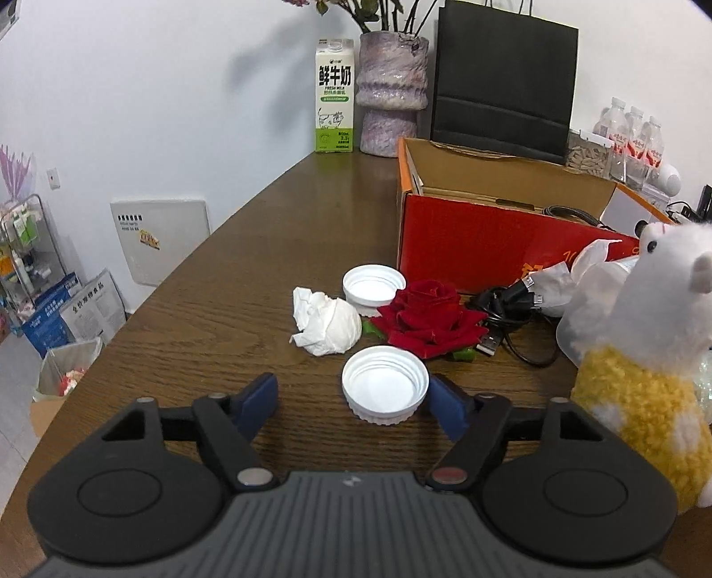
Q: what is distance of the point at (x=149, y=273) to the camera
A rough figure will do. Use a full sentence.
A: In camera coordinates, the point at (x=149, y=273) has a depth of 103 cm.
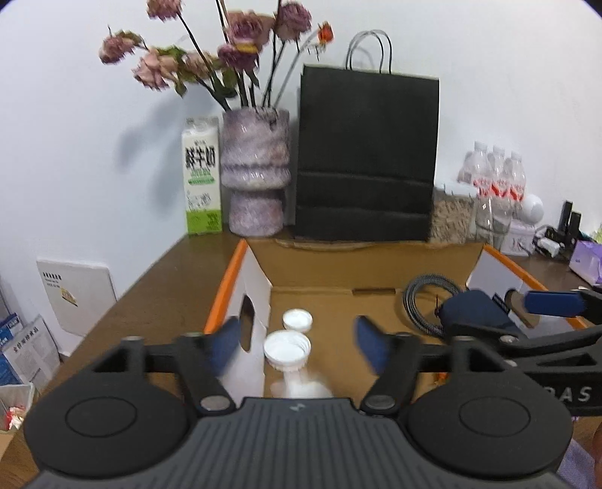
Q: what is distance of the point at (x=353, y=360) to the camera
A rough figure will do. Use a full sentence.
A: In camera coordinates, the point at (x=353, y=360) has a depth of 25 cm.
